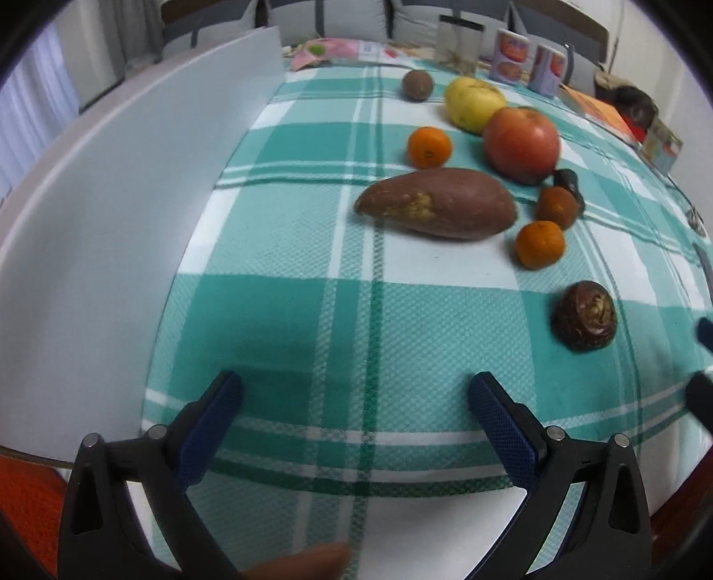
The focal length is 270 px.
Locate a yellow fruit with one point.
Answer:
(474, 102)

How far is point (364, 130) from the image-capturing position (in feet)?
0.71

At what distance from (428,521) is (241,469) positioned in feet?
0.27

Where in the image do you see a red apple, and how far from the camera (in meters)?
(521, 144), 0.147 meters

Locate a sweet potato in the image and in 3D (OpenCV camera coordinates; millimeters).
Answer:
[439, 203], at (42, -45, 126)

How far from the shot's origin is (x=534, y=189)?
0.577 ft

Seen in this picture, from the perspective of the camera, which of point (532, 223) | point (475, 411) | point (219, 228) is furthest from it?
point (219, 228)

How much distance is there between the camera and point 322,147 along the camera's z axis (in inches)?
7.92

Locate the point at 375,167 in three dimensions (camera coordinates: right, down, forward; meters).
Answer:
(0.016, -0.093, 0.185)

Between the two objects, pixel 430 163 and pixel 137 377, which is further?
pixel 430 163

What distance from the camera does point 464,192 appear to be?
0.405 ft

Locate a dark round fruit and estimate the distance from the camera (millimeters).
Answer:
[584, 315], 101 millimeters

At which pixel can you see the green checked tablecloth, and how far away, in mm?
[275,322], 127 mm

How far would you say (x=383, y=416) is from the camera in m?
0.10

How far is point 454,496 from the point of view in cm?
8.5

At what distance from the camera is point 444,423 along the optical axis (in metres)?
0.10

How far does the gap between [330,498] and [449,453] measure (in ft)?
0.17

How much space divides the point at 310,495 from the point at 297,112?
0.32m

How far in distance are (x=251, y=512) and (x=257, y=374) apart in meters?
0.06

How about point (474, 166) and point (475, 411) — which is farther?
point (474, 166)

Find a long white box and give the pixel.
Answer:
(112, 223)

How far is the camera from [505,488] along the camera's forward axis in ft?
0.27

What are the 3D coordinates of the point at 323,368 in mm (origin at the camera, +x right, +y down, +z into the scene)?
(-13, 31, 116)
